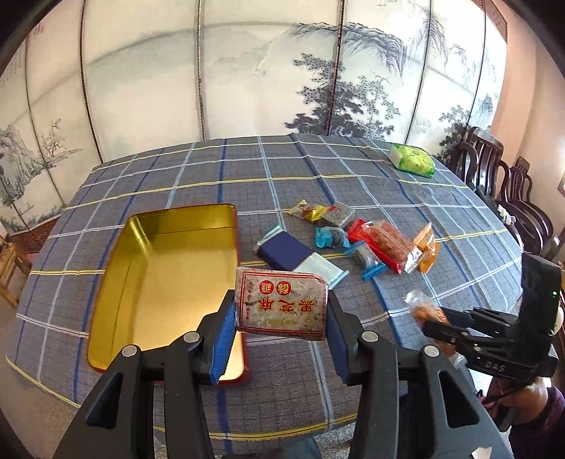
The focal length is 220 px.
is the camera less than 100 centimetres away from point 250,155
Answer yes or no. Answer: yes
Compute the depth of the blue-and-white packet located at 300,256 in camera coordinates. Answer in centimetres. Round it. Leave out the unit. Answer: 29
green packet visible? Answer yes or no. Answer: yes
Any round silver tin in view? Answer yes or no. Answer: no
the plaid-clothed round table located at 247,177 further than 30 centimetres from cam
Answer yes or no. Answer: yes
